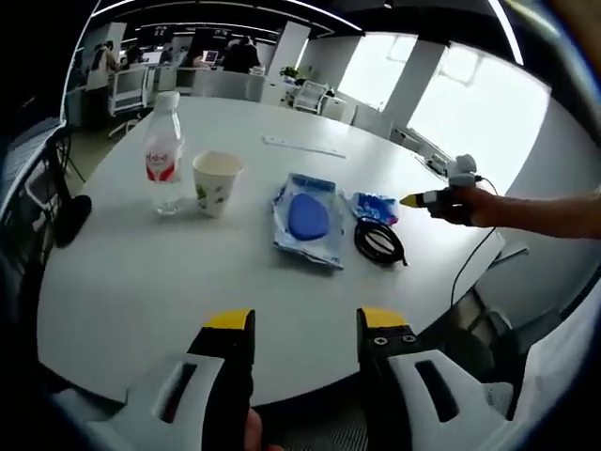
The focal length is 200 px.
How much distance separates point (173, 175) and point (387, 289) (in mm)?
352

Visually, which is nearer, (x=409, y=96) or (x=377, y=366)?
(x=377, y=366)

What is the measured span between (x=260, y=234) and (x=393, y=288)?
23.0cm

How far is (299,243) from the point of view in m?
0.290

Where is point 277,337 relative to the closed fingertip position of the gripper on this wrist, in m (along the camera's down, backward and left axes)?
(0.071, -0.062, 0.028)

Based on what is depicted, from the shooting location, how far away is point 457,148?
6.203ft

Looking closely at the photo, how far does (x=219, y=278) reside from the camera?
0.213 meters

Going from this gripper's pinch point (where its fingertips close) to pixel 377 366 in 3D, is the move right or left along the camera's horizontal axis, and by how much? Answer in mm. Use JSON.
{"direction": "right", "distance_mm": 30}

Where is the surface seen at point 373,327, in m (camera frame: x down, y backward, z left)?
(0.052, -0.086, -0.033)

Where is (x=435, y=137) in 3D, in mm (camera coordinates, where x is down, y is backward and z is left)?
(-1203, -2148, -1791)

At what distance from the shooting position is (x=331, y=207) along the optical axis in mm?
377

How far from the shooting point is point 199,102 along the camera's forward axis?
0.689 meters

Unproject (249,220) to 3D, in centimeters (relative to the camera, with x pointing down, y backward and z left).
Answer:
(-0.6, -29.6, 8.8)

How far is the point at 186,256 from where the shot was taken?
0.215 meters

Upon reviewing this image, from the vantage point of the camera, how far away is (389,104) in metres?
2.643

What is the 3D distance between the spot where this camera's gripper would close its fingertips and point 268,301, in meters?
0.107

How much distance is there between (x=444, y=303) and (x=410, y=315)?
118mm

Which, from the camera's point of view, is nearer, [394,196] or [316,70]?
[394,196]

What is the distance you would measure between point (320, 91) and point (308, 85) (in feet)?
0.802

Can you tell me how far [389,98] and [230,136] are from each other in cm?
325.1

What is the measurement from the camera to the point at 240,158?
16.70 inches

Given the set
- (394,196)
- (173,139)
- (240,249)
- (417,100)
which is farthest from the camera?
(417,100)

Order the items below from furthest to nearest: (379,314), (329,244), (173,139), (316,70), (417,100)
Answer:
(316,70)
(417,100)
(329,244)
(173,139)
(379,314)

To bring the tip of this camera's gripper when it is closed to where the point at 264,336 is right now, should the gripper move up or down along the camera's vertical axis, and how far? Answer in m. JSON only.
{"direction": "down", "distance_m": 0.068}

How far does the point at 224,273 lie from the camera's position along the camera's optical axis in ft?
0.723

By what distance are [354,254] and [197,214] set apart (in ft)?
0.844

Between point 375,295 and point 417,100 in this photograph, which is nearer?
point 375,295
